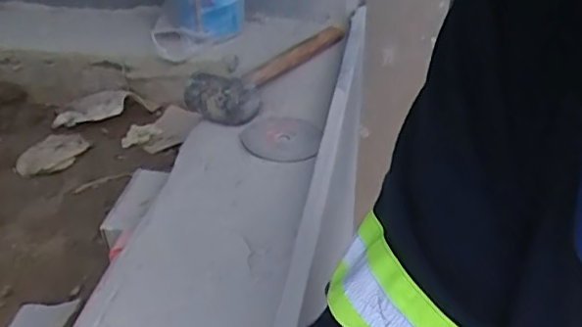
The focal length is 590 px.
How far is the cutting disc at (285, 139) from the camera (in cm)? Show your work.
Opposite edges: (239, 137), (321, 137)
True size parallel to the image plane ≈ 10.4 cm
Size in the image = 321 - 239 = 82 px
Depth = focal length * true size / size in the image = 590 * 10.4 / 82 = 74.8 cm
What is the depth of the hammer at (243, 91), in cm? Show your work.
Opposite edges: (184, 91), (344, 34)
True size parallel to the image plane ≈ 25.6 cm
Size in the image = sqrt((344 - 184)^2 + (91 - 34)^2) = 170 px
Depth = focal length * true size / size in the image = 590 * 25.6 / 170 = 88.8 cm
